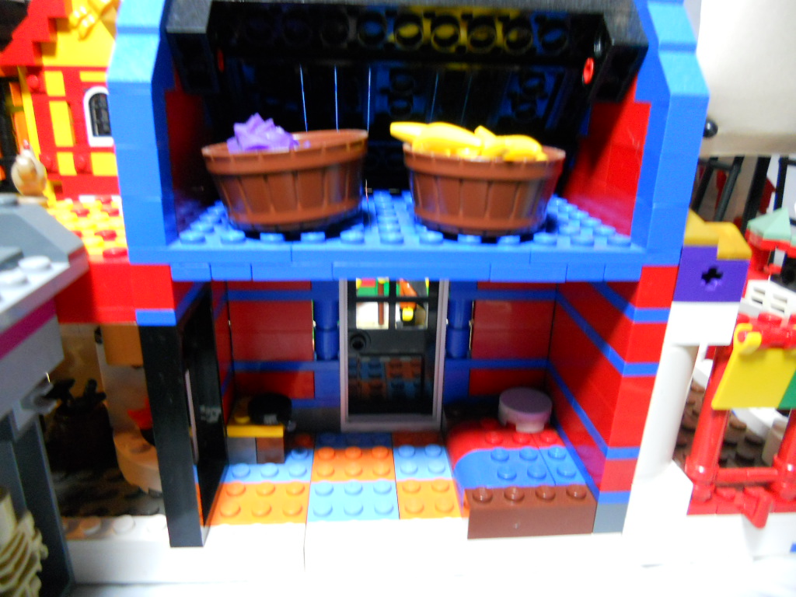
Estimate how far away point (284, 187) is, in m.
0.125
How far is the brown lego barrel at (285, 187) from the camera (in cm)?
13.3
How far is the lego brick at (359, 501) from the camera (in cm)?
16.6
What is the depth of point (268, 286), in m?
0.175
